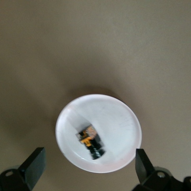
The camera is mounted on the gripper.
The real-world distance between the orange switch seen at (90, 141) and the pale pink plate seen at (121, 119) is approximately 3.2 inches.
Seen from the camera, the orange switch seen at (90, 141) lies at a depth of 12.4 inches.
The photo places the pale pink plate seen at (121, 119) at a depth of 13.3 inches.
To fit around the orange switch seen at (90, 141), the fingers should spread 1.4 inches.
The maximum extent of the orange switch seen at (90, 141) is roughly 2.7 inches.
